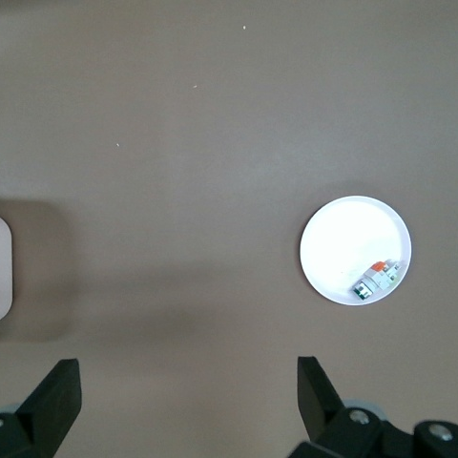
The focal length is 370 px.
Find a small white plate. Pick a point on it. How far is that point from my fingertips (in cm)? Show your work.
Where the fingertips would meet: at (188, 364), depth ≈ 16.4 cm
Small white plate: at (356, 233), depth ≈ 62.7 cm
Forward = object depth - fingertip depth = 62.7 - 16.4 = 46.3 cm
Right of the fingertips ≈ 25.5 cm
Down from the fingertips ≈ -5.5 cm
Straight-line distance = sqrt(forward^2 + right^2 + down^2) = sqrt(46.3^2 + 25.5^2 + (-5.5)^2) = 53.1 cm
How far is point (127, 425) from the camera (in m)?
0.68
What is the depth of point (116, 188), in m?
0.65
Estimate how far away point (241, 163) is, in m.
0.64
